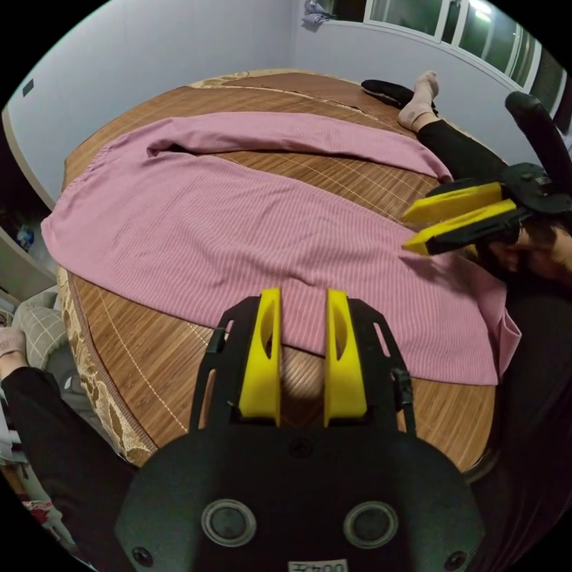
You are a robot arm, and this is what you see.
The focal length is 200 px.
The camera is separated from the surface at (370, 169) by 31.6 cm.
The camera is separated from the surface at (433, 170) by 33.5 cm.
The camera is separated from the surface at (319, 261) by 20.7 cm.
